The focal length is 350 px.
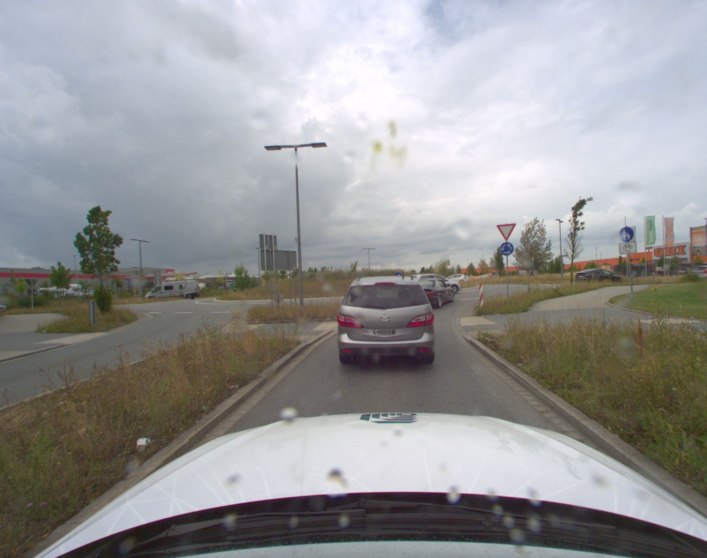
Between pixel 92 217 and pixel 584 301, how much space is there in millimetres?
25376

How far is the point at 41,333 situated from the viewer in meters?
13.9

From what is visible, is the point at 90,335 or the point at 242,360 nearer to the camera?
the point at 242,360

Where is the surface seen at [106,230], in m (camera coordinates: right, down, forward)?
(-13.92, -2.74, 21.15)

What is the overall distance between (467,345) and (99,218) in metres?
21.9

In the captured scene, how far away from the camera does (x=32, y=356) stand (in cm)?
982

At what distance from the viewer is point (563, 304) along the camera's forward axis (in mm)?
13697

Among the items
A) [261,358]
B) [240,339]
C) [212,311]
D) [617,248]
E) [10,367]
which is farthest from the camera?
[212,311]

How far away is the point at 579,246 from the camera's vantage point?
2186cm

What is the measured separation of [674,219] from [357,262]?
163 feet

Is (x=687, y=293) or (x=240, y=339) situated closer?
(x=240, y=339)

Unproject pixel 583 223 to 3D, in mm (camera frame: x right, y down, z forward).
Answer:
(15218, -3606, 21543)

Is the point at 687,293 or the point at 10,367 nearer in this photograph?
the point at 10,367

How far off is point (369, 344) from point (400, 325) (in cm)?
62

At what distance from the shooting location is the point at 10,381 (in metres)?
6.86

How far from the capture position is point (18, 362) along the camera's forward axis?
29.4ft

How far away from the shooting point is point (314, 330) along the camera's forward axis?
417 inches

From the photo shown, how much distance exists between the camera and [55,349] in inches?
420

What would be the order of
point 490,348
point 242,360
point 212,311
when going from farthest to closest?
1. point 212,311
2. point 490,348
3. point 242,360

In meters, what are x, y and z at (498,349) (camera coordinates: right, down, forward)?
(2.83, 1.36, 6.49)

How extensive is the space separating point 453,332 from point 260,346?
17.6 ft

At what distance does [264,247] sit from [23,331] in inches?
374

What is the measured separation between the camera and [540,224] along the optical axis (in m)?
58.8
